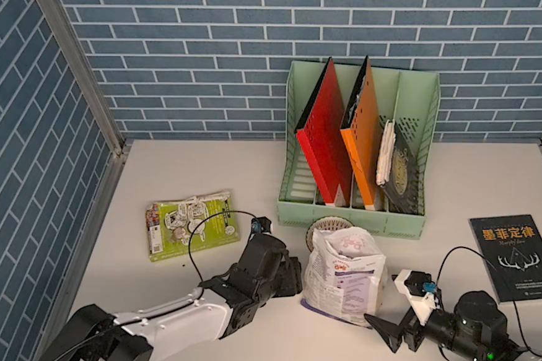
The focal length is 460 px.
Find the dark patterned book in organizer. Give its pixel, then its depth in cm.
(403, 193), 99.5 cm
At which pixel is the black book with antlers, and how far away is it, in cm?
(520, 267), 98.5 cm
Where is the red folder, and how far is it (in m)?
(323, 142), 0.864 m
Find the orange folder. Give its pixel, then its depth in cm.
(363, 139), 93.5 cm
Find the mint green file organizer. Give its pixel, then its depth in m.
(411, 96), 1.050 m
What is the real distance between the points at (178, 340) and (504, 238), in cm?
76.7
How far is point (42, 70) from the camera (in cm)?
94.1
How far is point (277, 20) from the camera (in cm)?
99.6
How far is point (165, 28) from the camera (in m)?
1.009
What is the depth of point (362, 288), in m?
0.820
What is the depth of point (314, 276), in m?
0.837
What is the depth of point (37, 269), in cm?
91.8
